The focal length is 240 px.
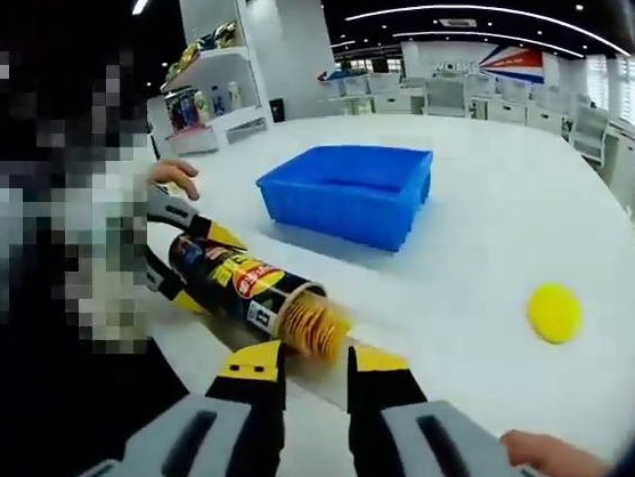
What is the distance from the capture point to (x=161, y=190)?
221mm

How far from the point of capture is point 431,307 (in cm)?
20.5

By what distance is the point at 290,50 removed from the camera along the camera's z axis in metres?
2.256

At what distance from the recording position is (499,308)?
0.177 metres

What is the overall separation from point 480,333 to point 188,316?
31.5cm

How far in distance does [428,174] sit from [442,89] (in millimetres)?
2136

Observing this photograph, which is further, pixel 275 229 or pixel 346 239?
pixel 275 229

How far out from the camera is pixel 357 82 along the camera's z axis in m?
2.254

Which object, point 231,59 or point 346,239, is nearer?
point 346,239

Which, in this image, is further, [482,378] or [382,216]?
[382,216]

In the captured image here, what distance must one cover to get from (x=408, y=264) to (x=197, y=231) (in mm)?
236

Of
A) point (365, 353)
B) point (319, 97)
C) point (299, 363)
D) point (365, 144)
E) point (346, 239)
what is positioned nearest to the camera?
point (365, 353)

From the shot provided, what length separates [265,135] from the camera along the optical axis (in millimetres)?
1129

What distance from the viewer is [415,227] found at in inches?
12.10

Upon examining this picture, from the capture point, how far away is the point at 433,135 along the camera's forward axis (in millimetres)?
641

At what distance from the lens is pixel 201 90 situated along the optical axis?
1.252m

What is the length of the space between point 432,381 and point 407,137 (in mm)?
679

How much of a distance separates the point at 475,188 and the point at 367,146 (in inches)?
8.24

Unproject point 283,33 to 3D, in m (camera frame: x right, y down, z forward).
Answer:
(-0.418, -2.461, 2.098)

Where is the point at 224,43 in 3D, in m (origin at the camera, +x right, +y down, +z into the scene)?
(-0.511, -1.044, 0.908)

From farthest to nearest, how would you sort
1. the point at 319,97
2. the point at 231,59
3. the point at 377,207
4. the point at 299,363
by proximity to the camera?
the point at 319,97, the point at 231,59, the point at 377,207, the point at 299,363

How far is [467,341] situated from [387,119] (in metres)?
0.991

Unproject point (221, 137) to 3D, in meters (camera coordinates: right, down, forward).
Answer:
(-0.480, -0.499, 1.057)
